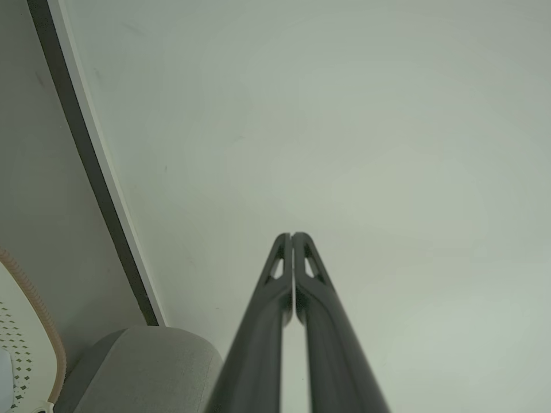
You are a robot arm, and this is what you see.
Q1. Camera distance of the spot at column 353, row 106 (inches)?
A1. Close to 22.7 inches.

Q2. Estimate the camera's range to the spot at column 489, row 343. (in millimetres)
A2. The camera is 896 millimetres from the spot at column 489, row 343.

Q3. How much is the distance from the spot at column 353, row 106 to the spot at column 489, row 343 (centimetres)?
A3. It's about 94.9 centimetres.

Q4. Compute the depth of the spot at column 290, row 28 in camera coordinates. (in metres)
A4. 0.519 metres from the camera.

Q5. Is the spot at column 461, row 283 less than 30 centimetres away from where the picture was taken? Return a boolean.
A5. False

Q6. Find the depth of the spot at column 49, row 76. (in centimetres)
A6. Around 57.4 centimetres.

